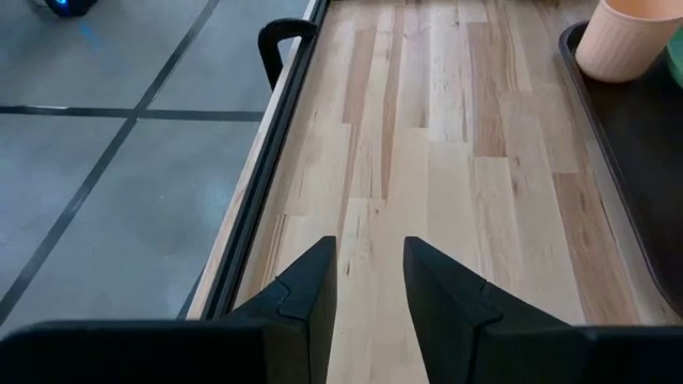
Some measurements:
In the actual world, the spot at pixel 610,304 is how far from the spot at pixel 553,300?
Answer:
4.7 cm.
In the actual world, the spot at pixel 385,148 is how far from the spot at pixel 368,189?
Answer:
6.5 cm.
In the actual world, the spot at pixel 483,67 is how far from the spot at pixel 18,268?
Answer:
194.7 cm.
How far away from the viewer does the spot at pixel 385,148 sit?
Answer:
43.2 cm.
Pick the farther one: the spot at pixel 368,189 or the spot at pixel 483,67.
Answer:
The spot at pixel 483,67.
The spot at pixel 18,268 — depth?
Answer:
147.7 cm.
